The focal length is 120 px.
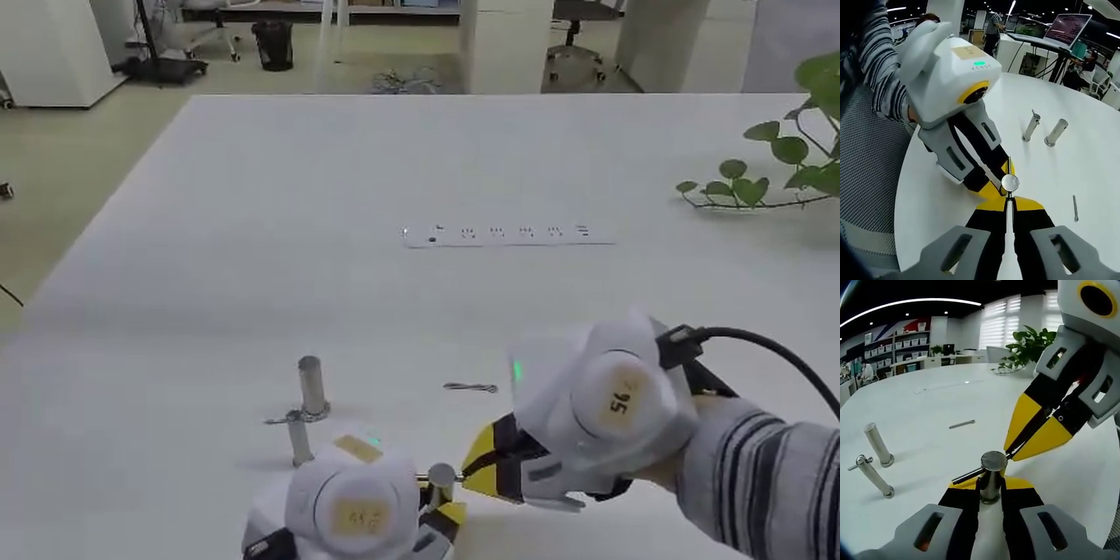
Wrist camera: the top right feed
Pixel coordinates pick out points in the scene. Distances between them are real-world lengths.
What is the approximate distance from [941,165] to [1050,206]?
176 millimetres

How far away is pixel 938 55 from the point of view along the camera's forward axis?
0.204ft

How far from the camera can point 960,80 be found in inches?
2.56

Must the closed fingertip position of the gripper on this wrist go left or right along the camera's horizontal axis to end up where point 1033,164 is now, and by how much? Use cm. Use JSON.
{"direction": "right", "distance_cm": 6.7}

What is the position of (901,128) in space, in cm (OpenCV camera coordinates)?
(-18.5, -2.6, 24.3)

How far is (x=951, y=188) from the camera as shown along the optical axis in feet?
0.580

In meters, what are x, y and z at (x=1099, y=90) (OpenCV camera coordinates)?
(3.016, -1.370, 1.891)

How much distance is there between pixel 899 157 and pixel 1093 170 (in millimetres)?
438

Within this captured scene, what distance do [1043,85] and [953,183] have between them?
459mm

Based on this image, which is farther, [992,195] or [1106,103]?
[1106,103]

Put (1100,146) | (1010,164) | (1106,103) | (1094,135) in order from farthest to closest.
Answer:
(1106,103) > (1094,135) > (1100,146) > (1010,164)

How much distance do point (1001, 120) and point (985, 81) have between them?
19.6cm

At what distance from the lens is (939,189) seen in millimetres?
175

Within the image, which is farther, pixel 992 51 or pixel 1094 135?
pixel 992 51

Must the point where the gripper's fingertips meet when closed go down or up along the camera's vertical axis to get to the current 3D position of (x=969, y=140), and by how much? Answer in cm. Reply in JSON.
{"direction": "up", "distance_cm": 6.4}

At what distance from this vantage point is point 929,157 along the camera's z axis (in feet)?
0.684

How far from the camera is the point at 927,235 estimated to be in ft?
0.422

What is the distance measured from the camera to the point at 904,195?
0.535 feet

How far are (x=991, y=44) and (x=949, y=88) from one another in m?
3.724

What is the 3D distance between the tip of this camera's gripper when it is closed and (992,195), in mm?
17

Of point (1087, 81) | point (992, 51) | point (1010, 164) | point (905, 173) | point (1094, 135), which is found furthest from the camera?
point (992, 51)

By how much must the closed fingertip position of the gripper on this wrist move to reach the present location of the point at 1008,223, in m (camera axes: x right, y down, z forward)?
(0.009, 0.055, 0.023)

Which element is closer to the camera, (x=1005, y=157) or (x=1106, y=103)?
(x=1005, y=157)

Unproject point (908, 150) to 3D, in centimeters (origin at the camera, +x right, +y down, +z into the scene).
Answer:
(-14.3, 1.9, 21.5)

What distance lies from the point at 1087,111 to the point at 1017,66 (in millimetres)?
1623

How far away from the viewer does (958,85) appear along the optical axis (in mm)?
67

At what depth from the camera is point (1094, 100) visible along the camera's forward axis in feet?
1.389
